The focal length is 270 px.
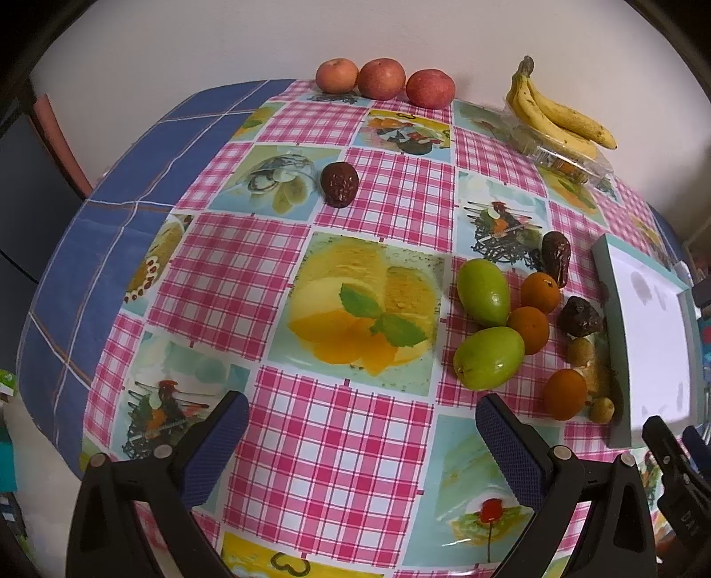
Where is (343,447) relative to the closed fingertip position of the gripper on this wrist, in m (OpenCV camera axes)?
(-0.010, 0.051, 0.028)

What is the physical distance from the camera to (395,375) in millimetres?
179

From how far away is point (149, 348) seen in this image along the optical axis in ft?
0.58

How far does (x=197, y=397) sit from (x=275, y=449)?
70mm

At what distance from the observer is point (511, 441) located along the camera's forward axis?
0.07 metres

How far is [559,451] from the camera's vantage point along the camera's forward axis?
6.0cm

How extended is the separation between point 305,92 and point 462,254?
1.281 ft

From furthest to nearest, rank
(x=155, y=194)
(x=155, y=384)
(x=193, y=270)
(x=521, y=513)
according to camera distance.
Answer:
(x=155, y=194) > (x=193, y=270) > (x=155, y=384) > (x=521, y=513)

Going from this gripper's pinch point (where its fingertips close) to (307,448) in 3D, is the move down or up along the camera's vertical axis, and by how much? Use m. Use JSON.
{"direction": "down", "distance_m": 0.052}

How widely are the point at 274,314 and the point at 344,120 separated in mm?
275

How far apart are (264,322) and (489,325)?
6.43 inches

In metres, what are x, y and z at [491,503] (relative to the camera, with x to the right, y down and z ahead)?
(0.093, 0.134, 0.141)

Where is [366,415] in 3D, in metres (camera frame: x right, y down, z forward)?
(0.004, 0.066, 0.168)

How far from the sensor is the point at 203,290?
198 mm

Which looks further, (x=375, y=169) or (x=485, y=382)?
(x=375, y=169)

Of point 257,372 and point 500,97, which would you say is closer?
point 257,372

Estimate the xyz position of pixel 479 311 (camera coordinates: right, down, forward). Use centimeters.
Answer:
(8.4, -0.1, 17.7)

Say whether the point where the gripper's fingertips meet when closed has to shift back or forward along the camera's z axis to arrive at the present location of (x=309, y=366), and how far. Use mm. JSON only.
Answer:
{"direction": "forward", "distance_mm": 49}

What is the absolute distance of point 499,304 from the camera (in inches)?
6.79

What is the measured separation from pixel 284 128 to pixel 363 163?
0.13 metres

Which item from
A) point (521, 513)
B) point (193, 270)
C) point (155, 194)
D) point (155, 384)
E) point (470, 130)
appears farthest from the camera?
point (470, 130)

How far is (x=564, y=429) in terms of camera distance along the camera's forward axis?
0.16m

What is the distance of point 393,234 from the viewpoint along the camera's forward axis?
0.23 m

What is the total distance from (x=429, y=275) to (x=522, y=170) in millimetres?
228

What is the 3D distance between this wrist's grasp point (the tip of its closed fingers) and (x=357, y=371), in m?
0.05

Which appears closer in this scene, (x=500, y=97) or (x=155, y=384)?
(x=155, y=384)

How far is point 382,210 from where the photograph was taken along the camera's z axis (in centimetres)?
23.5
